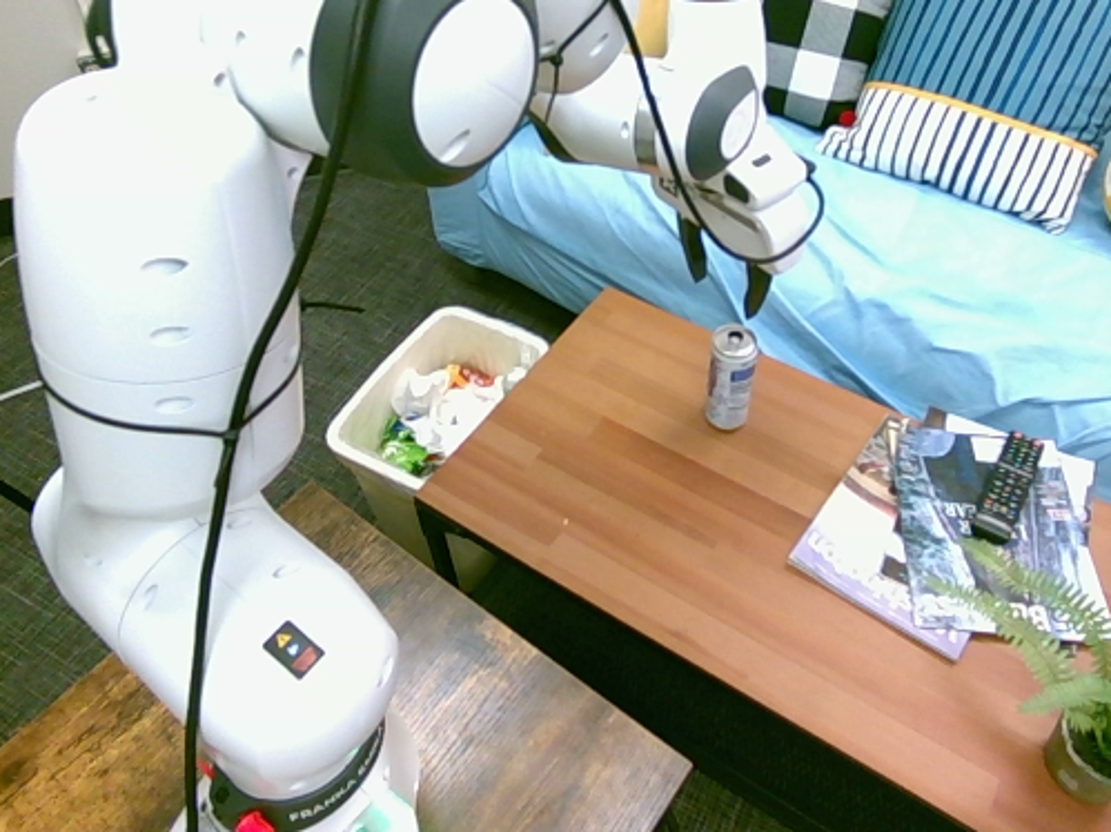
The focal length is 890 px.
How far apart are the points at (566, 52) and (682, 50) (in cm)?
24.1
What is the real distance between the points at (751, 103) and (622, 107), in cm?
10.7
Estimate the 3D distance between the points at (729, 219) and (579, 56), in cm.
39.1
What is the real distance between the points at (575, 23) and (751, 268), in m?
0.446
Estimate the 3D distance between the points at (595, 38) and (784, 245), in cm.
37.5
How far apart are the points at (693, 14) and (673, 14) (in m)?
0.026
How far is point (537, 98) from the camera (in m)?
0.680
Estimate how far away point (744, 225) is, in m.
0.843
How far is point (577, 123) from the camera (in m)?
0.727
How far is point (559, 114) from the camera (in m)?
0.722
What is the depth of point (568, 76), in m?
0.513
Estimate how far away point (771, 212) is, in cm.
79.6
